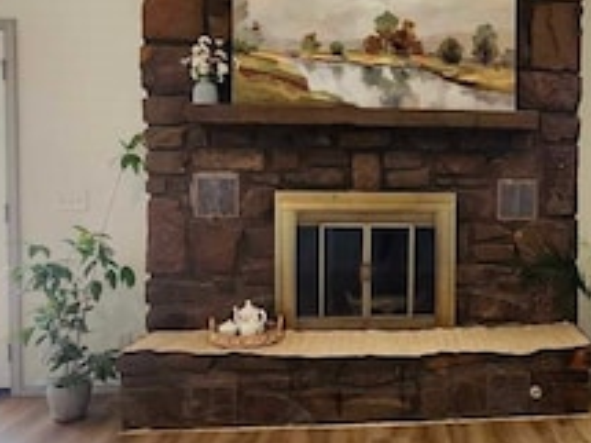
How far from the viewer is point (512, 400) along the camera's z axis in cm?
382

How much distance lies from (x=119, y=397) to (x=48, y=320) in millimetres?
563

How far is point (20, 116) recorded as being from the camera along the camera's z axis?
466cm

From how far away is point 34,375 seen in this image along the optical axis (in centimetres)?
483

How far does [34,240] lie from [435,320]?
2356 mm

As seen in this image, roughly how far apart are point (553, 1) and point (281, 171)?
1898 mm

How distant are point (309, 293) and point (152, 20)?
5.83 ft

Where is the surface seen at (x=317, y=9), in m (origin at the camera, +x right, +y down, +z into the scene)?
(0.15, -1.20, 4.18)

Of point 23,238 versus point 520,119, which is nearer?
point 520,119

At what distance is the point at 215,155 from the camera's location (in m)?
4.43

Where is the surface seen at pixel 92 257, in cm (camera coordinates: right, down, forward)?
(-107, 19, 458)

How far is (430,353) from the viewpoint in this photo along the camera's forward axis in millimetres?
3858

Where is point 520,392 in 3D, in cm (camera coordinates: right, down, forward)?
(122, 92, 381)

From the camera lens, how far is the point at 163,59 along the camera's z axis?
14.5 ft

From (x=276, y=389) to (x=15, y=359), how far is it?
1684 millimetres

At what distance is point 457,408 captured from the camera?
385 centimetres

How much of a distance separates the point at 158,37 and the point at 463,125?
1.79 m

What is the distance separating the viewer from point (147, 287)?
4.59 meters

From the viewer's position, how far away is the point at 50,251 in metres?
4.71
